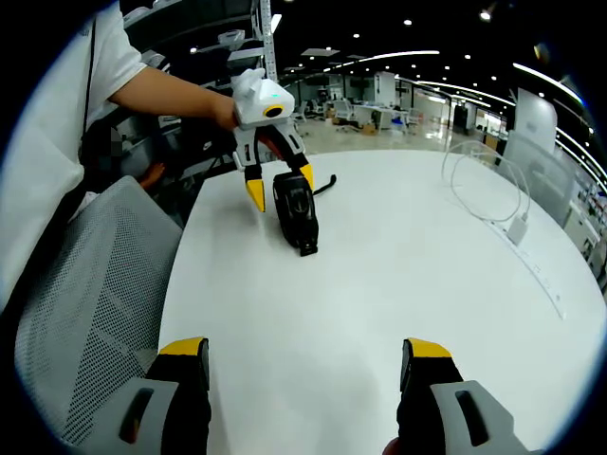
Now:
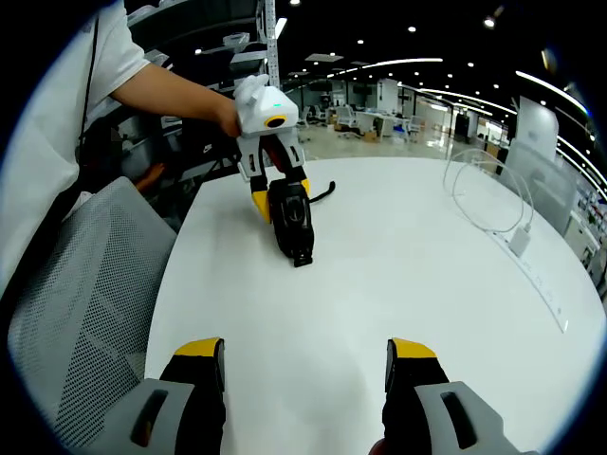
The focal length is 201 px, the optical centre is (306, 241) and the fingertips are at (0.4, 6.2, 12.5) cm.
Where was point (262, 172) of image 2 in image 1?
[256, 161]
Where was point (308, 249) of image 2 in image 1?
[313, 238]
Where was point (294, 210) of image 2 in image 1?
[298, 202]
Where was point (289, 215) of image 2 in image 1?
[294, 207]
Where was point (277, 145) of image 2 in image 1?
[275, 135]
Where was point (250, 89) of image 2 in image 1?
[248, 81]
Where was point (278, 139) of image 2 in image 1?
[276, 129]
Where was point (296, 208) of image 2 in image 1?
[300, 199]
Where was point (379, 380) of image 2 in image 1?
[394, 379]
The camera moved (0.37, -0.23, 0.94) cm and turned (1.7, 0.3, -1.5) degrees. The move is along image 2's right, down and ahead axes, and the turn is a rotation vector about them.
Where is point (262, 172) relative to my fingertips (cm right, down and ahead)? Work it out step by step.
Match in image 1: (256, 161)
Lens distortion: small
Without the rotation = (256, 161) rotated by (-1.7, -0.3, 1.5) degrees = (257, 166)
Parallax in y = 166 - 172 = -6 px, too small to triangulate
Estimated depth ≈ 26.7 cm
Right of the camera ≈ -6.3 cm
Down from the camera ≈ -9.8 cm
From the fingertips = (right, down, depth) - fingertips = (-6.3, -9.8, 26.7) - (0.4, 6.2, 12.5) = (-6.7, -16.0, 14.2) cm
Would the fingertips close on that exact spot? no
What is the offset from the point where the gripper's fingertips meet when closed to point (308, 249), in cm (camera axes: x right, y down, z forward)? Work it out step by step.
Match in image 1: (313, 238)
Lens distortion: small
Without the rotation = (313, 238) rotated by (-1.7, -0.3, 1.5) degrees = (312, 244)
Parallax in y = 244 - 249 = -5 px, too small to triangulate
Estimated depth ≈ 24.3 cm
Right of the camera = (x - centre x) × depth / focal length = (308 - 306) × 24.3 / 201 = 0.2 cm
Down from the camera = (y - centre y) × depth / focal length = (249 - 241) × 24.3 / 201 = 1.0 cm
From the fingertips = (right, down, depth) - fingertips = (0.2, 1.0, 24.3) - (0.4, 6.2, 12.5) = (-0.2, -5.2, 11.8) cm
Would the fingertips close on that exact spot? no
